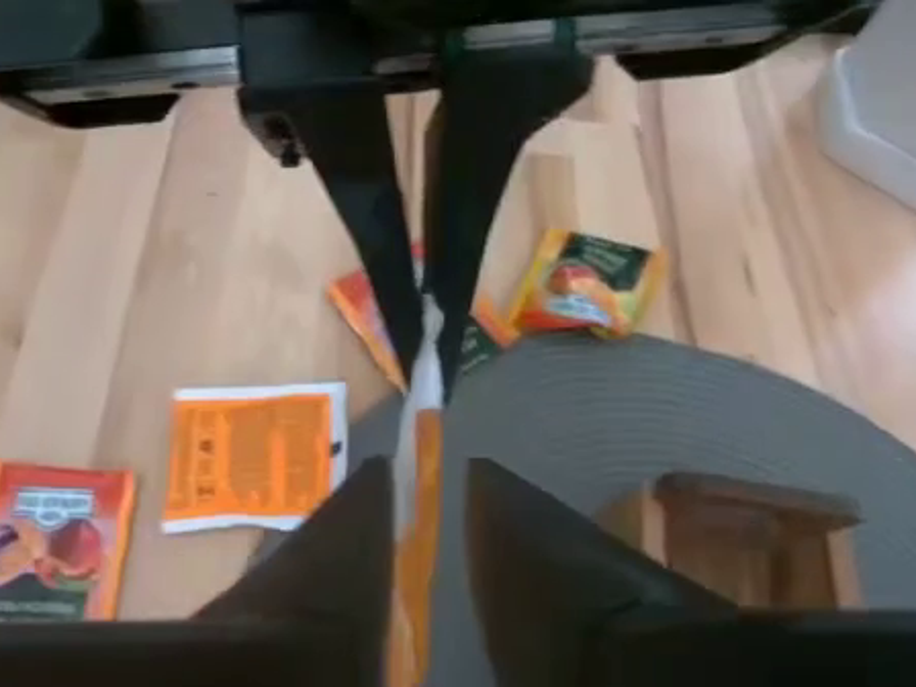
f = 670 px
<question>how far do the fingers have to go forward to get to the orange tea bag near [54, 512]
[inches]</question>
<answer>5.5in.</answer>
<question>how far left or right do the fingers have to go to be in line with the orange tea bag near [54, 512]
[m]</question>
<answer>Left 0.143m.</answer>
